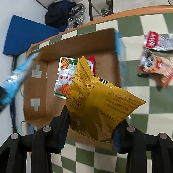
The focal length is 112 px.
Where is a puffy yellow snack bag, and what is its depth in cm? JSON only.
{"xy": [98, 101], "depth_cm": 8.2}
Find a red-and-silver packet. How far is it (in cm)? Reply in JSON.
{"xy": [161, 41], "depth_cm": 23.8}
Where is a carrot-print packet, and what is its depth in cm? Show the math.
Pixel: (64, 79)
Opposite edges: (61, 97), (69, 57)
Span in the image = √((69 - 61)² + (97 - 57)²) = 41 px
Actual span ≈ 14.3 cm
Distance = focal length · actual span / span in the image = 112 · 14.3 / 41 = 39.1 cm
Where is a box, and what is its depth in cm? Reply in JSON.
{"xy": [107, 43], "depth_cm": 27.7}
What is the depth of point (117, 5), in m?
0.627
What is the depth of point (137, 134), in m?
0.066
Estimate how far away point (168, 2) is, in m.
0.447
